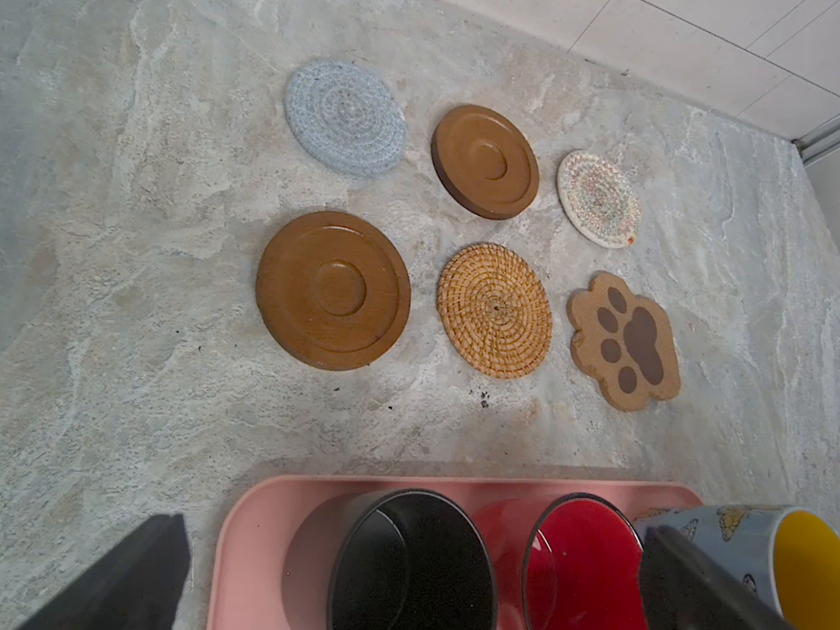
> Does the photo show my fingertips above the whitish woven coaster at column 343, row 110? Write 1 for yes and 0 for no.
0
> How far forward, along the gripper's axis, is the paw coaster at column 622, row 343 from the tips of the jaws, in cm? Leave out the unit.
30.3
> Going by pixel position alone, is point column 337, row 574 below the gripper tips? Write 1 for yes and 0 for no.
1
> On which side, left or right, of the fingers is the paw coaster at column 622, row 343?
right
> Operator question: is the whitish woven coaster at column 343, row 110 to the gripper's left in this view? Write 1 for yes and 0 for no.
1
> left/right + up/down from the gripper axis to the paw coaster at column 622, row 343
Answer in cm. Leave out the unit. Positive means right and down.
(19.2, 18.0)
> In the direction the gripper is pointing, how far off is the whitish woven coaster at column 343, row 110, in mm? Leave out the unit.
362
